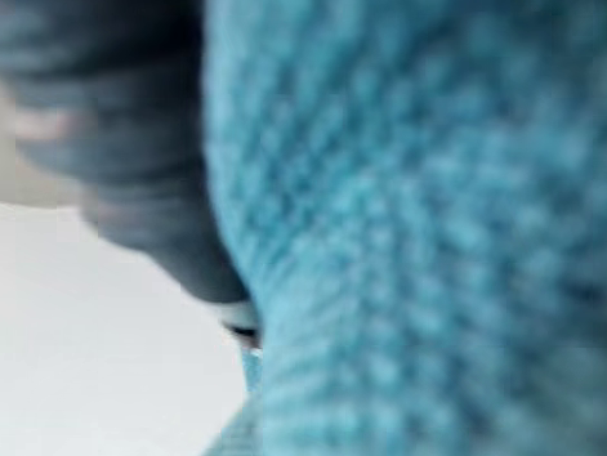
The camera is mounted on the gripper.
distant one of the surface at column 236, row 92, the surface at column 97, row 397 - the surface at column 97, row 397
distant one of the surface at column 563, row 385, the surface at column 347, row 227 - the surface at column 347, row 227
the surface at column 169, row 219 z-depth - 3 inches
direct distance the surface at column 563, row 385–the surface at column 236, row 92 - 2 inches
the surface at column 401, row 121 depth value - 2 inches
